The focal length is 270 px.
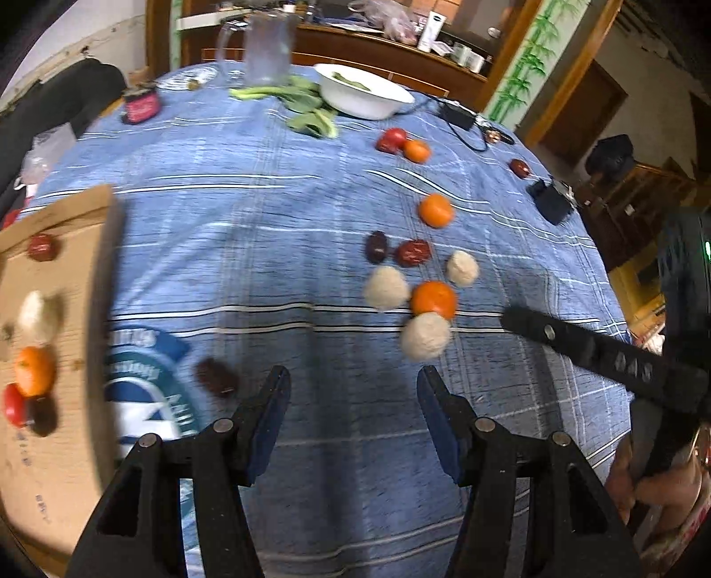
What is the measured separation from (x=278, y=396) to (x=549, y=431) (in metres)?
0.22

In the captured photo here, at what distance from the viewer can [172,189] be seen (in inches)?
7.92

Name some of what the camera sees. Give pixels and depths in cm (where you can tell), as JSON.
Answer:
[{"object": "red tomato", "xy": [12, 404]}, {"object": "dark round fruit", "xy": [42, 416]}, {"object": "pale ball", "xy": [35, 313]}, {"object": "cardboard tray", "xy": [67, 445]}, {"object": "large orange", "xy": [433, 299], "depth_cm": 17.9}, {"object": "wrinkled red date", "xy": [413, 252], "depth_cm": 20.7}]

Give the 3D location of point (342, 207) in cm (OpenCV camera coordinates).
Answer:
(-1.1, -8.0, 23.0)

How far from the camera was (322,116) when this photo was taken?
0.978 ft

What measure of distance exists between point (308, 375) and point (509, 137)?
0.65m

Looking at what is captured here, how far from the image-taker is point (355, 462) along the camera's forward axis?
13.9 centimetres

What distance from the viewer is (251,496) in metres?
0.11

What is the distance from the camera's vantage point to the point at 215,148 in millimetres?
227

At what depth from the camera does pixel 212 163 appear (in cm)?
22.5

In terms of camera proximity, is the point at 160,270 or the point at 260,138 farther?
the point at 260,138

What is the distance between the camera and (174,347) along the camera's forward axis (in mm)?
143

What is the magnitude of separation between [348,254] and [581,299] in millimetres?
314

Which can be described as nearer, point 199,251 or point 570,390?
point 199,251

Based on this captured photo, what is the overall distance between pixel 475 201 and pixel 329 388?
0.26m

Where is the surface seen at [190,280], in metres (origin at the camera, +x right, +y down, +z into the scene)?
(-0.114, -0.014, 0.166)

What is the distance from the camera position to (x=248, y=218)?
186mm

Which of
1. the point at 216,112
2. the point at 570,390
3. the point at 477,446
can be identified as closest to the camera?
the point at 477,446
